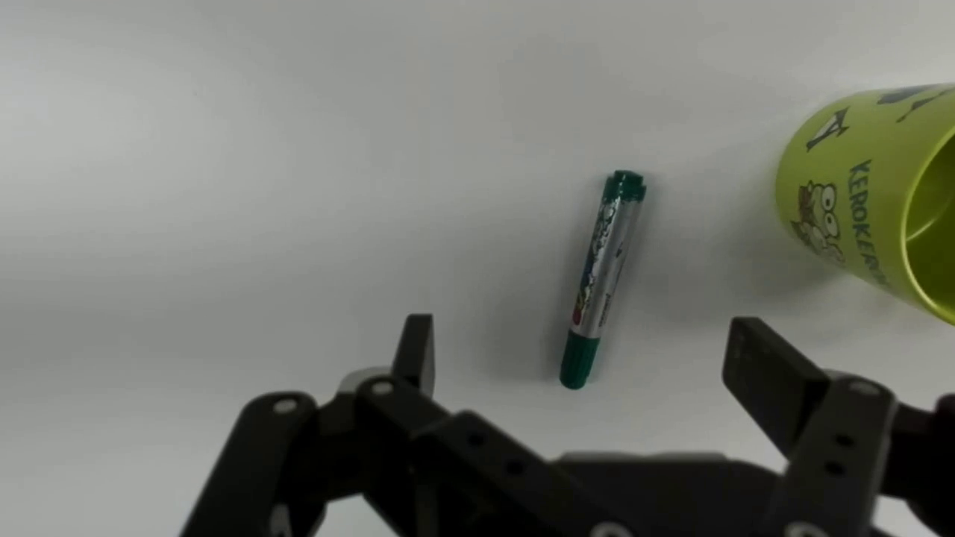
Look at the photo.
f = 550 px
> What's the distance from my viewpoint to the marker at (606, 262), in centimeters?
Somewhere near 27.5 cm.
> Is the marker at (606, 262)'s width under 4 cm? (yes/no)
Yes
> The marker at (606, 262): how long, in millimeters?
120 mm end to end.
